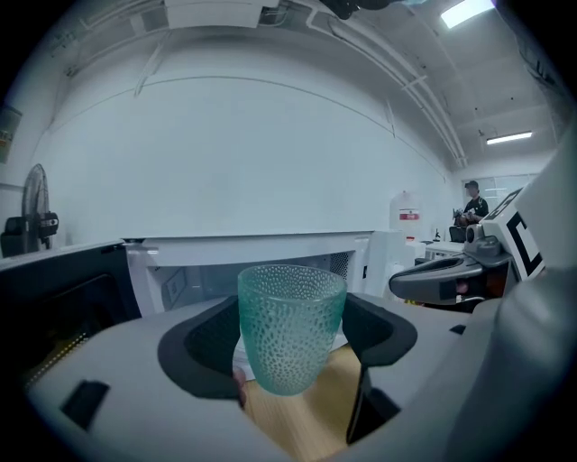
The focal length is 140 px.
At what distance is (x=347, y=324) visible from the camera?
6.7cm

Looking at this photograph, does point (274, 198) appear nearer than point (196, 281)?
No

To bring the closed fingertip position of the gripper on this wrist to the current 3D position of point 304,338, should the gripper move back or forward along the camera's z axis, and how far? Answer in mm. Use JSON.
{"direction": "back", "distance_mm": 53}

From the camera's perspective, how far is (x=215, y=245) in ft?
0.403

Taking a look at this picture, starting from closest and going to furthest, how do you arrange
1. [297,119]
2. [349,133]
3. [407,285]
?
[407,285]
[297,119]
[349,133]

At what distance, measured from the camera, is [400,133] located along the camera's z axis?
1280 millimetres

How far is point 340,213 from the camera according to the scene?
95.7 centimetres

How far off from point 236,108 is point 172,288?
3.377ft

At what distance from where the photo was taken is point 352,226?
100.1 centimetres

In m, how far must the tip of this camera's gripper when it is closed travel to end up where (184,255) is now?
0.114

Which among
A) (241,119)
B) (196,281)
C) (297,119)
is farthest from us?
(297,119)

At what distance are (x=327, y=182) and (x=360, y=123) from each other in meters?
0.817

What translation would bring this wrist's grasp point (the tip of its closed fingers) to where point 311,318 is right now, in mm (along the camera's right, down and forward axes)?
(2, -12, -53)

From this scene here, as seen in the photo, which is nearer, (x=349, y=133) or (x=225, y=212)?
(x=225, y=212)

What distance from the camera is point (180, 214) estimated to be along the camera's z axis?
0.623 meters

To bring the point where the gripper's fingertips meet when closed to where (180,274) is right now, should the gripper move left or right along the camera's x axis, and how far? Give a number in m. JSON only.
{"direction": "left", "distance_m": 0.252}

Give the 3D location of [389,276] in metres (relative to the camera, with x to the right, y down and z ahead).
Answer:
(0.174, 0.081, 0.199)

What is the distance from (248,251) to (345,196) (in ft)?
3.262

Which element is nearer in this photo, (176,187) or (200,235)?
(200,235)

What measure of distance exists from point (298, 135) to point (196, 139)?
0.657m

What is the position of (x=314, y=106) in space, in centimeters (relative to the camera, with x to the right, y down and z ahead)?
(19.6, -98.7, 86.1)

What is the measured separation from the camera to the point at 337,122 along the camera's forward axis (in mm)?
935

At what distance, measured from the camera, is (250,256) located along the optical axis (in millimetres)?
138

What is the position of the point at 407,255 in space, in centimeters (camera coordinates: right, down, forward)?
(104.4, 22.7, 97.1)

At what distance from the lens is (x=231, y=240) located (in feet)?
0.421

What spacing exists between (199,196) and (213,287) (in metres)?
0.538

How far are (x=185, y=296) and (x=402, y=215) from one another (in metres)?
1.541
